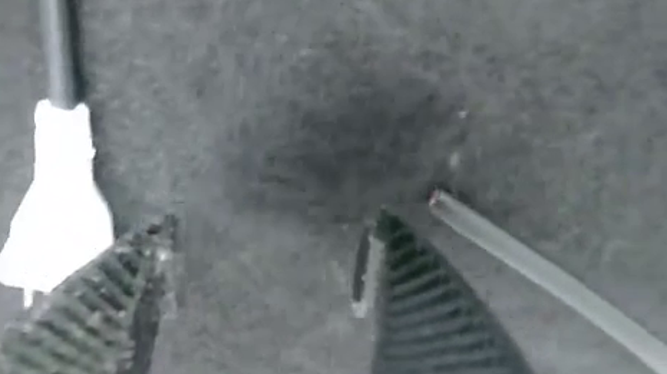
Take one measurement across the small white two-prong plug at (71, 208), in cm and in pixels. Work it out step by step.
True size ≈ 1.8 cm
Edges: (23, 196), (111, 219)
Apparent size = √((111 - 23)² + (219 - 196)²) = 91 px
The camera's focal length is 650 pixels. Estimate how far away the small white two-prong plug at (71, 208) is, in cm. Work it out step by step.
Distance from the camera = focal length · true size / apparent size = 650 · 1.8 / 91 = 12.9 cm
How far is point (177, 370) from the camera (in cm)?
15.9
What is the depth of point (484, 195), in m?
0.12
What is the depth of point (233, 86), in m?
0.11
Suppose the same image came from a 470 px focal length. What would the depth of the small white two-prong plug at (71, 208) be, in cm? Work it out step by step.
Distance from the camera = focal length · true size / apparent size = 470 · 1.8 / 91 = 9.3 cm
